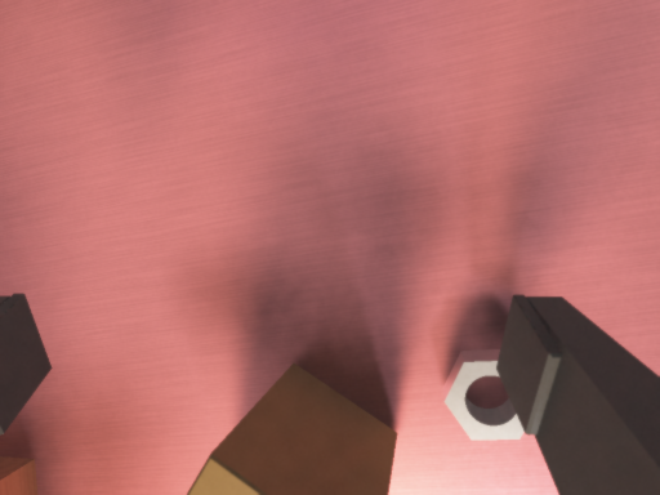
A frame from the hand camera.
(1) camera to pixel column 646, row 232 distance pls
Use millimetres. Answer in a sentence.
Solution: From where the picture was taken, pixel column 646, row 232 is about 93 millimetres away.
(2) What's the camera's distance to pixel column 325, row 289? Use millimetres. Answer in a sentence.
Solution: The range from the camera to pixel column 325, row 289 is 108 millimetres.
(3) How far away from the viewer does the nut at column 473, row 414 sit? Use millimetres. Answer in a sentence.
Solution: From the viewpoint of this photo, the nut at column 473, row 414 is 97 millimetres away.
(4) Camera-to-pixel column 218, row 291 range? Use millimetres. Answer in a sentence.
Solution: The range from the camera to pixel column 218, row 291 is 114 millimetres.
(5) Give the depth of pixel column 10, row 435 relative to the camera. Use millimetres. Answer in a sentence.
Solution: In camera coordinates, pixel column 10, row 435 has a depth of 129 millimetres.
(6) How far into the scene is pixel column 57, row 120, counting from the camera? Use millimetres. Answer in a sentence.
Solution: Along the camera's viewing axis, pixel column 57, row 120 is 120 millimetres out.
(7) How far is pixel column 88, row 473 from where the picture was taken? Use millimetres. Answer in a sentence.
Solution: The distance from the camera to pixel column 88, row 473 is 125 millimetres.
